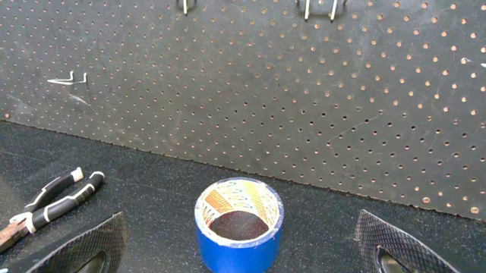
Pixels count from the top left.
- How close are the fingertips to the tape roll, distance-wise, in millimeters?
= 203
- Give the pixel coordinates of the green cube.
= Green cube not visible.
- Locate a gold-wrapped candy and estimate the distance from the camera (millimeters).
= Not in view.
